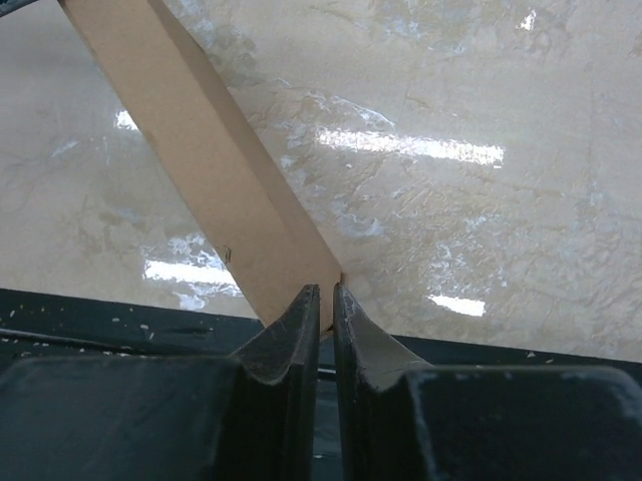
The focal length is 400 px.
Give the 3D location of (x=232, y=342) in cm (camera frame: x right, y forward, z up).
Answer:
(-7.7, 31.3, -7.6)

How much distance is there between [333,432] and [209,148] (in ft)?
0.786

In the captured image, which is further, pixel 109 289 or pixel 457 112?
pixel 109 289

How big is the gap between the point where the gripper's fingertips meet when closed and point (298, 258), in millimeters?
24

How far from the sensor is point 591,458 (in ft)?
0.097

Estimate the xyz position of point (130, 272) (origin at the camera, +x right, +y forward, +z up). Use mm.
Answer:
(-158, 312, -20)

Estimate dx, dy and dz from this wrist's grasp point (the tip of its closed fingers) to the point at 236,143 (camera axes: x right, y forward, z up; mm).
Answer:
(-38, 17, 61)

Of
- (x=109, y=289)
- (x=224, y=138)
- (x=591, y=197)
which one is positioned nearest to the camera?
(x=224, y=138)

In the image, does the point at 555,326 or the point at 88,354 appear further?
the point at 88,354

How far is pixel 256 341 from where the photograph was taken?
3.58 inches

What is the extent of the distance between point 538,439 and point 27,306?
0.395 metres

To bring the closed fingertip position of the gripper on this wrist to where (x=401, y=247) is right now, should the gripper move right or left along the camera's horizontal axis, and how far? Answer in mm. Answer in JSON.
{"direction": "right", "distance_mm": 56}

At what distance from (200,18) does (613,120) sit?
0.310 metres

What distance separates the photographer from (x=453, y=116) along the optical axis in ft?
0.936

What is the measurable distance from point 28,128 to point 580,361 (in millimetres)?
464

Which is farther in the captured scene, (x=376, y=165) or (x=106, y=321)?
(x=106, y=321)

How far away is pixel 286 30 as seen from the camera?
0.942 feet

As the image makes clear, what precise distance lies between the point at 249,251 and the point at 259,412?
0.406ft

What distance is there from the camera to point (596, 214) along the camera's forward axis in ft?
0.935

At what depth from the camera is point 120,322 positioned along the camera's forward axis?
31.7cm

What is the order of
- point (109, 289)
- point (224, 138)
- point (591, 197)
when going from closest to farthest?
point (224, 138) → point (591, 197) → point (109, 289)

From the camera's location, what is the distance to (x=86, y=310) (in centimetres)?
31.9

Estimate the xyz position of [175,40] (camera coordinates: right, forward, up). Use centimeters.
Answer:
(-6.9, 17.4, 9.2)

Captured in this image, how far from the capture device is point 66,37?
29.8 cm

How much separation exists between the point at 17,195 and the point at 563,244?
0.425 meters

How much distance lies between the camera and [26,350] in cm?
32.2

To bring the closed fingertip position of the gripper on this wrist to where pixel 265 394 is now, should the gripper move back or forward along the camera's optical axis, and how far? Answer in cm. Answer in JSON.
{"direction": "back", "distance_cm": 10.4}
